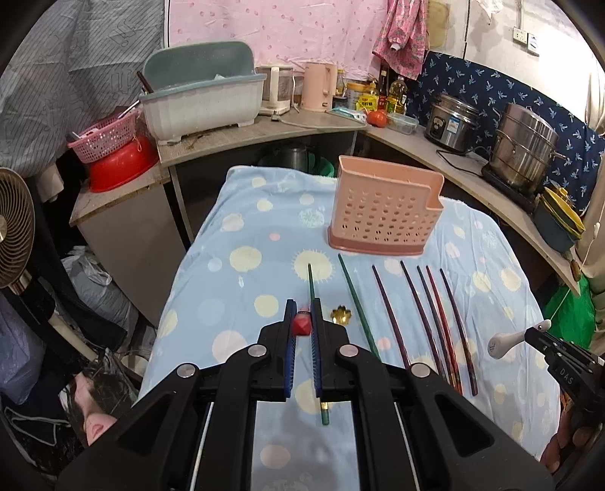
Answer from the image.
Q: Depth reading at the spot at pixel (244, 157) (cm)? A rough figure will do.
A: ~98 centimeters
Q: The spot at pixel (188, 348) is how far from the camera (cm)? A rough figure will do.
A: ~25 centimeters
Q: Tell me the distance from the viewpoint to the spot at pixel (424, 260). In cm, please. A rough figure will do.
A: ~39 centimeters
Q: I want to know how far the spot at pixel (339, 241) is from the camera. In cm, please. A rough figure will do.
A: ~39 centimeters
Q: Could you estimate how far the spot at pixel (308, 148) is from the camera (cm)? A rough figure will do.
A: ~93 centimeters
